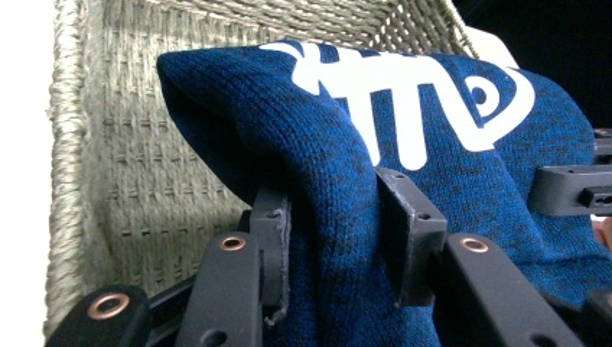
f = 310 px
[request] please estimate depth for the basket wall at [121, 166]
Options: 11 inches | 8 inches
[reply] 8 inches
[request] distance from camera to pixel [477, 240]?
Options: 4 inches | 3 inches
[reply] 3 inches
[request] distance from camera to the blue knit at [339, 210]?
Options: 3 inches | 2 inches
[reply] 3 inches
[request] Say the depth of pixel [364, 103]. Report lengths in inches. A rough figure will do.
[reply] 5 inches
